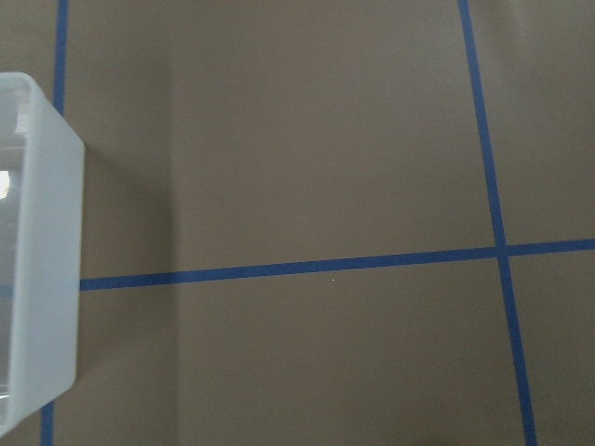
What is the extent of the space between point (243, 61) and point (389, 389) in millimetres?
261

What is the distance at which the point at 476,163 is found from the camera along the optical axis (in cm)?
32.9

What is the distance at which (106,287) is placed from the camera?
0.30 metres

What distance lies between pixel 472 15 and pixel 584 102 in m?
0.11

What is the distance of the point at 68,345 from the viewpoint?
288 millimetres

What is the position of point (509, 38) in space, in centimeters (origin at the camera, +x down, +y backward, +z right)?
(-15.1, -34.7, 17.0)

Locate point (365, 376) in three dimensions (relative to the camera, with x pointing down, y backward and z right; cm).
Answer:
(10.5, -29.9, 4.7)

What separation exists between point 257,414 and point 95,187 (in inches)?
7.68

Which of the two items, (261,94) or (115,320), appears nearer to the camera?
(115,320)

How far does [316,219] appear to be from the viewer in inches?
12.27

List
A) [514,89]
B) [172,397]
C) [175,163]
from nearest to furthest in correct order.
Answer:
[172,397] < [175,163] < [514,89]

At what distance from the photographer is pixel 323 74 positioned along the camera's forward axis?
1.085 feet

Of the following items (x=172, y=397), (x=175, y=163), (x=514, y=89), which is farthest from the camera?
(x=514, y=89)

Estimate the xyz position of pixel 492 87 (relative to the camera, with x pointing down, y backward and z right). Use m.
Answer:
(-0.109, -0.340, 0.153)

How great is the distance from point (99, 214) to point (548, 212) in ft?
1.08

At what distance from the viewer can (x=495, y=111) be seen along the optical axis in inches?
13.28

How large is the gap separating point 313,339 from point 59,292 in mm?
172

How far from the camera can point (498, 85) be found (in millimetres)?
340

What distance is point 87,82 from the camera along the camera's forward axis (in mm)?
316

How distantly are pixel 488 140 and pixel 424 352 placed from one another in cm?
16.8

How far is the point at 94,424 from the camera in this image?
0.924ft

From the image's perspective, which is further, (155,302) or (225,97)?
(225,97)

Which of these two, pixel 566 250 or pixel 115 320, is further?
pixel 566 250
